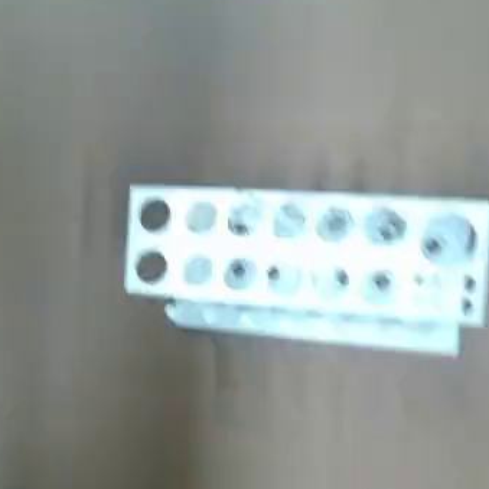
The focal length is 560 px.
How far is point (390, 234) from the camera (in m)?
0.33
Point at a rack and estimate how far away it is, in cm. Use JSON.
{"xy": [306, 264], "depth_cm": 33.9}
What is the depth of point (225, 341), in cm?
45.6
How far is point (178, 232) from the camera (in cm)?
35.9
